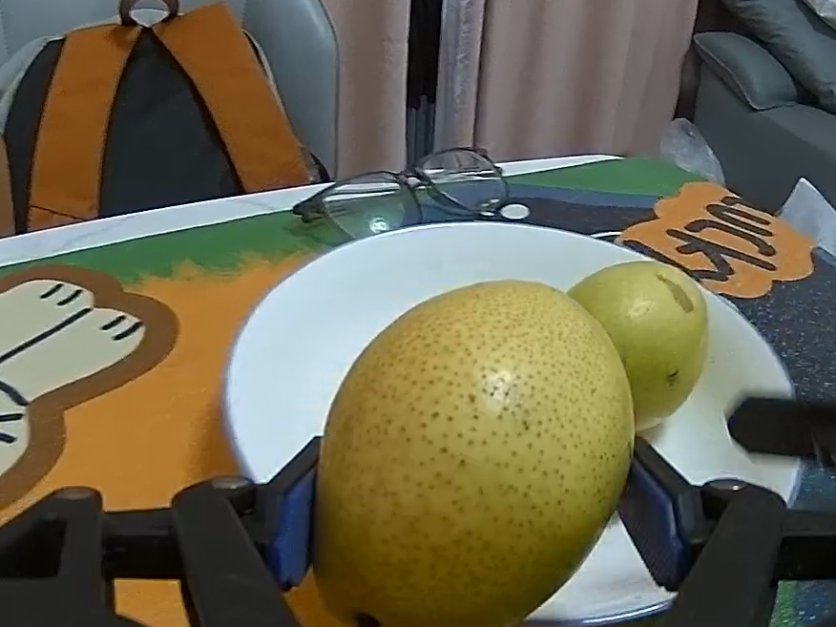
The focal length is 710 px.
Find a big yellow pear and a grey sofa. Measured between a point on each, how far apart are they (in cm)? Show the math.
Big yellow pear: at (470, 457), depth: about 10.8 cm
Grey sofa: at (804, 85), depth: about 179.7 cm
Difference in the image plane: about 108.3 cm
Depth difference = 179.7 - 10.8 = 168.9 cm
Total distance = sqrt(difference in the image plane^2 + depth difference^2) = sqrt(108.3^2 + 168.9^2) = 200.6 cm
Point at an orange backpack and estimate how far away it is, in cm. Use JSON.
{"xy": [127, 123], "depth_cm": 56.7}
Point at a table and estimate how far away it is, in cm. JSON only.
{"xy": [12, 257], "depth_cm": 33.7}
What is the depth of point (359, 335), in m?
0.283
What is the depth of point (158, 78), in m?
0.596
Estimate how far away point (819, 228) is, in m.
1.530
